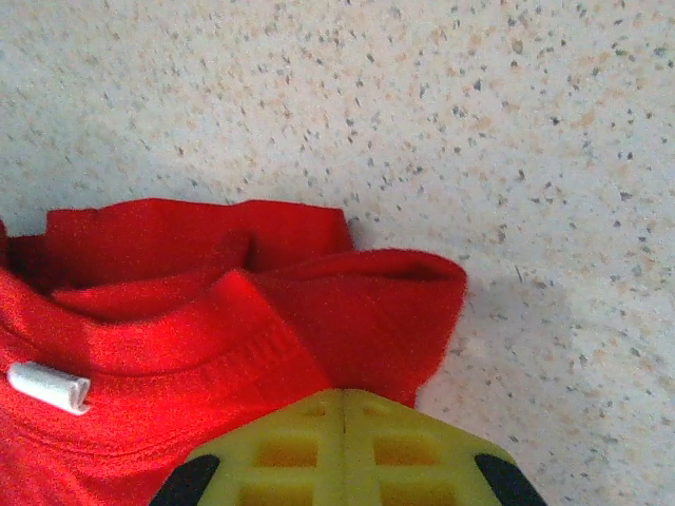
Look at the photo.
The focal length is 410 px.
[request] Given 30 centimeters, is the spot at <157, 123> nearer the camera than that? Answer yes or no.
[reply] Yes
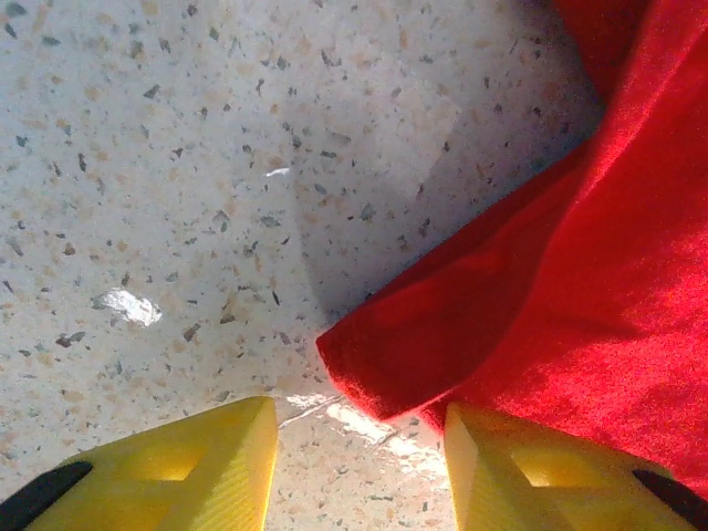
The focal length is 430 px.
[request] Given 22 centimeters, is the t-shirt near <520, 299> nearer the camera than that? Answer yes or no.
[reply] Yes
